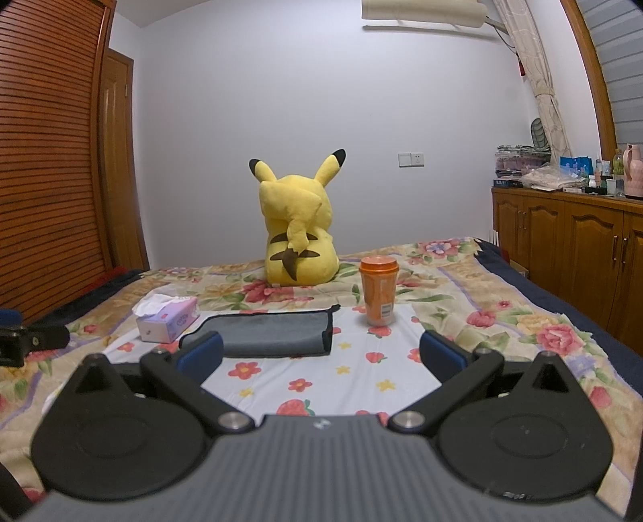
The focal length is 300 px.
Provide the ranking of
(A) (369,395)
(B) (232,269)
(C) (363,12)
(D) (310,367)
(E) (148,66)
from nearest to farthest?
1. (A) (369,395)
2. (D) (310,367)
3. (B) (232,269)
4. (C) (363,12)
5. (E) (148,66)

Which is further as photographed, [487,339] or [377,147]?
[377,147]

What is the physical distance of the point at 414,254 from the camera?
1.105 m

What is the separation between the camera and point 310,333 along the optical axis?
0.553 m

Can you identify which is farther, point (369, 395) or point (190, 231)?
point (190, 231)

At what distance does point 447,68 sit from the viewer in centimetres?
158.8

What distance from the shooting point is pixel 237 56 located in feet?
5.342

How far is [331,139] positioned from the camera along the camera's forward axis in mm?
1772

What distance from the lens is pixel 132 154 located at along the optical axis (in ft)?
5.778

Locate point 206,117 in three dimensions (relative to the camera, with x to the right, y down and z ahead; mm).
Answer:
(-805, -1000, 1743)

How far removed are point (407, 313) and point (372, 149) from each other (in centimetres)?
142.0

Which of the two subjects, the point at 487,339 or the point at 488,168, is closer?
the point at 487,339

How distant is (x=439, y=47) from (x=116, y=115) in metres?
2.324

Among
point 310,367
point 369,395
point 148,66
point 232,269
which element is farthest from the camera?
point 148,66

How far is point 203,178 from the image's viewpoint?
1.850 m

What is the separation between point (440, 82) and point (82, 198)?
211.0 centimetres

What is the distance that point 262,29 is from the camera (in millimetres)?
1574

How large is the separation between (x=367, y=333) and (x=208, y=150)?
69.18 inches

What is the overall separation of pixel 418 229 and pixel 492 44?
1597 mm

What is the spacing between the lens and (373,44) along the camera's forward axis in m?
1.585

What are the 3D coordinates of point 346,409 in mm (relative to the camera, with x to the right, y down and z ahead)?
(29, 193, 359)

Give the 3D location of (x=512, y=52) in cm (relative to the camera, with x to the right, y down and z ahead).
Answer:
(141.9, -159.7, 146.3)

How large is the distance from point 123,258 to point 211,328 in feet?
5.218
